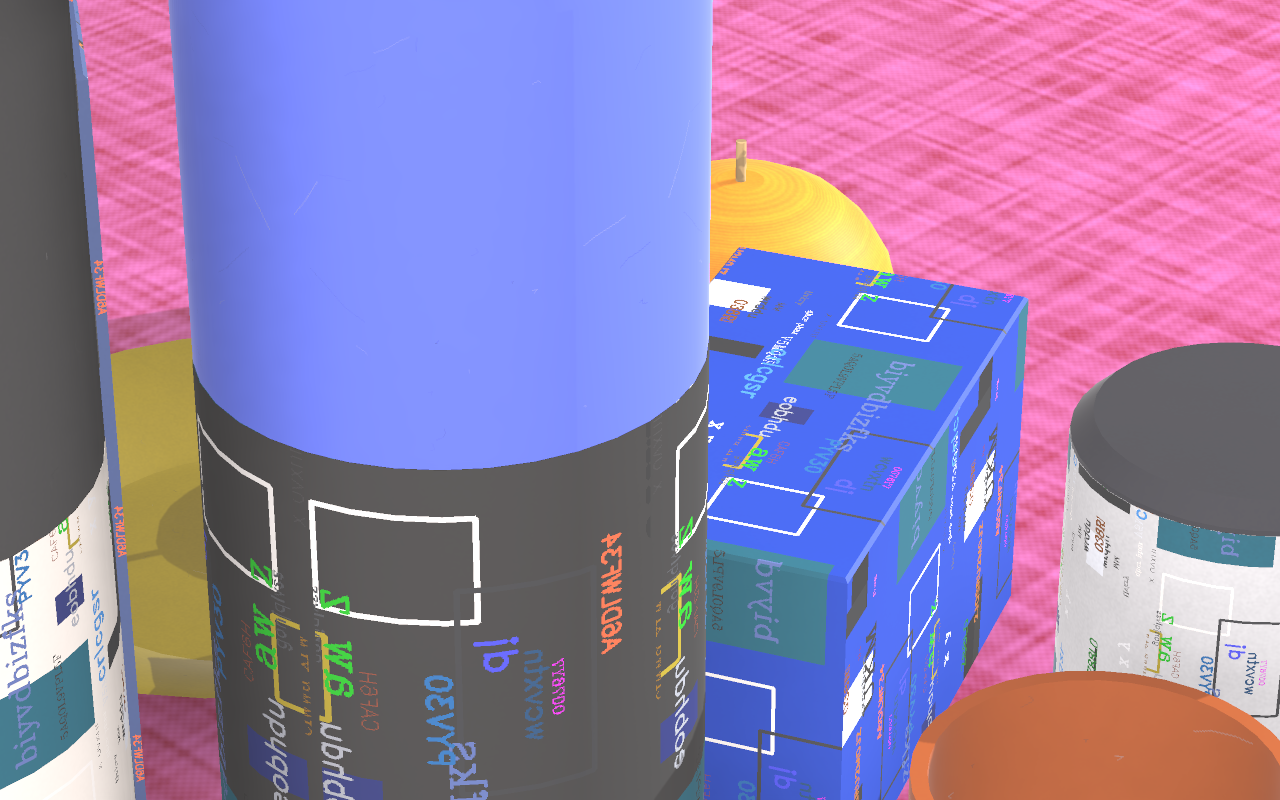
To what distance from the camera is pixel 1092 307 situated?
963 millimetres

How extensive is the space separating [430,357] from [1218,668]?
168 mm

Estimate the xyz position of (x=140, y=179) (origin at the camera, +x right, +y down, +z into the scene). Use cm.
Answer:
(-14.1, -6.2, 102.9)

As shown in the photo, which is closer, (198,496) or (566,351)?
(566,351)

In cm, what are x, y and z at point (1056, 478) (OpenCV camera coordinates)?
(10.1, 1.9, 88.6)

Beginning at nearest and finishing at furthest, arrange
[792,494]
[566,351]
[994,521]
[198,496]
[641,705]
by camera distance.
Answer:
[566,351]
[641,705]
[792,494]
[994,521]
[198,496]

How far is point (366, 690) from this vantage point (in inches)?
23.95

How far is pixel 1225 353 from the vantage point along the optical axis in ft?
2.255

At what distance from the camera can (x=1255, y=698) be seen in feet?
2.154

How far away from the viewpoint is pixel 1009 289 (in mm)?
972

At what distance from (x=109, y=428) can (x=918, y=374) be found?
17.7 centimetres

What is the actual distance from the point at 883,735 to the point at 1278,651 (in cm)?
11.8

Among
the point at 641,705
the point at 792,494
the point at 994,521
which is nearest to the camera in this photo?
the point at 641,705

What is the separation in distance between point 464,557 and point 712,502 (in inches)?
5.41

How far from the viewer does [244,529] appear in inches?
23.96

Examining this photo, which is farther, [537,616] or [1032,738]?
[1032,738]

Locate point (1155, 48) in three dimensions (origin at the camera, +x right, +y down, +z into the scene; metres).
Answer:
(0.157, -0.107, 1.108)

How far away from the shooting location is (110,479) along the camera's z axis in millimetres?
697

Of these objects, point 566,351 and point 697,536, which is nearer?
point 566,351

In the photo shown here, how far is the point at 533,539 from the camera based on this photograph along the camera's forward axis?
0.594 metres

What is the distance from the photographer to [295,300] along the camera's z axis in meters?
0.577

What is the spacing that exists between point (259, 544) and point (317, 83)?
9.0 cm

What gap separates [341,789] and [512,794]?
2.9cm
